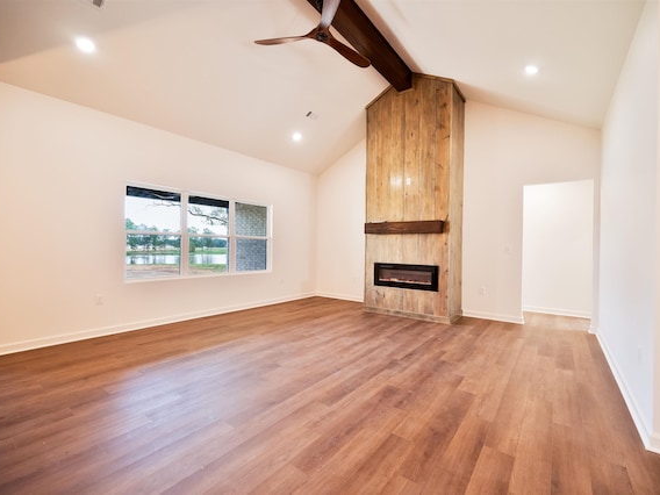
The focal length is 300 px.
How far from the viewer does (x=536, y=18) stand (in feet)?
8.27

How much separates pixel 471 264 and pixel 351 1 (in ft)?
13.1

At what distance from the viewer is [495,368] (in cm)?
283

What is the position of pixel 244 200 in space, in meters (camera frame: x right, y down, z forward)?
(-1.56, -0.87, 5.57)

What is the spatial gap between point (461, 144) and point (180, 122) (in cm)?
437

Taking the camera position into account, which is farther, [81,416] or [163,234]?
[163,234]

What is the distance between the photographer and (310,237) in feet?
22.7

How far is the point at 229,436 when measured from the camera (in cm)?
185

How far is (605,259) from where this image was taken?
11.2 ft

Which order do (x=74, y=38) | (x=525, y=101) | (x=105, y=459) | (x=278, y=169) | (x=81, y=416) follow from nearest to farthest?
(x=105, y=459) < (x=81, y=416) < (x=74, y=38) < (x=525, y=101) < (x=278, y=169)

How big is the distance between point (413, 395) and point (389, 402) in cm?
22

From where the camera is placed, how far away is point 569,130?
4.17 m

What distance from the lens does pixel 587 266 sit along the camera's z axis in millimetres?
4823

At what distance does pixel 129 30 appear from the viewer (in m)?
3.00

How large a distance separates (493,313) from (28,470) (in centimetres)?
523

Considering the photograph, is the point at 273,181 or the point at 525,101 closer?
the point at 525,101

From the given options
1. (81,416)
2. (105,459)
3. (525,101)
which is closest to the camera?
(105,459)

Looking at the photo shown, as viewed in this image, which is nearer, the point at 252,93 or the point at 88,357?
the point at 88,357

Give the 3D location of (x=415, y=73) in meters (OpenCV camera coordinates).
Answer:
(1.35, -2.73, 4.64)

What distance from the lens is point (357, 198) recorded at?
6384 mm

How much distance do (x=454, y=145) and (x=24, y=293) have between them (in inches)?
227

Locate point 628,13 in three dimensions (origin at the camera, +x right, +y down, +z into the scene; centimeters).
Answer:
(228, -179, 219)

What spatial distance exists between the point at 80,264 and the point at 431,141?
5019mm
